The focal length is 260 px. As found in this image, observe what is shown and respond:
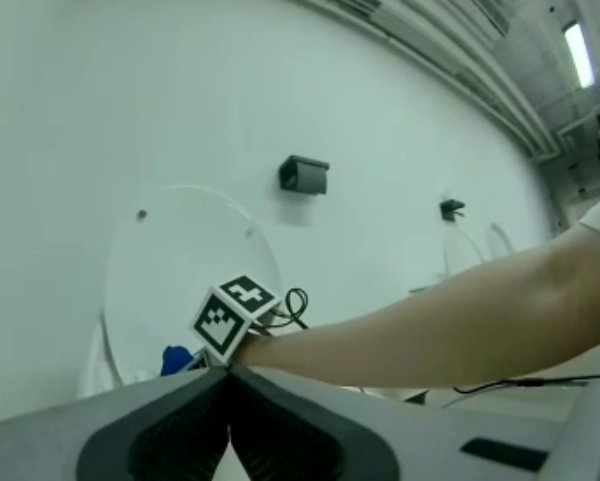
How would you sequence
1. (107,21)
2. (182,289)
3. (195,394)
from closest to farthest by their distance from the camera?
(195,394)
(182,289)
(107,21)

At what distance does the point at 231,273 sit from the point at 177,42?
43.28 inches

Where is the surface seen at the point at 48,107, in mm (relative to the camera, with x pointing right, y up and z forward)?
(-855, 496, 591)

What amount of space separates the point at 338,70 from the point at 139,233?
1470 mm

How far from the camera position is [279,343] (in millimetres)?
280

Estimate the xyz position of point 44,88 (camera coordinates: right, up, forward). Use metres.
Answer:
(-0.896, 0.592, 0.588)

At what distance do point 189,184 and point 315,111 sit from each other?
73.7cm

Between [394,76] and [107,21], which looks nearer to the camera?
[107,21]

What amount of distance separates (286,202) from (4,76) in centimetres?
111.7

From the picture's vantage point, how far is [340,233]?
3.687 ft

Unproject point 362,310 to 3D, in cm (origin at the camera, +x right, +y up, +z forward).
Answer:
(26.5, -28.5, 111.4)

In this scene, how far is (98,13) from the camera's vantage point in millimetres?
746

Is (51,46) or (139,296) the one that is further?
(51,46)

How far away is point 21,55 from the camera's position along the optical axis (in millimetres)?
469

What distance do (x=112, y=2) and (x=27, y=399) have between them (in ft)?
5.680

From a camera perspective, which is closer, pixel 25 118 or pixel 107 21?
pixel 25 118

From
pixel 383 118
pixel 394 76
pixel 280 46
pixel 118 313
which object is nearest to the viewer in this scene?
pixel 118 313

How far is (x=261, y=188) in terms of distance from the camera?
97.3 cm

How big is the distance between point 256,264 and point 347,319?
61.2cm

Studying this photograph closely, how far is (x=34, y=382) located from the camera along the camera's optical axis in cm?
45.3

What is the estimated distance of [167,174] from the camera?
2.599ft

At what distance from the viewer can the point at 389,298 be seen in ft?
3.966

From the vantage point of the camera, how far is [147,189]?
2.450ft
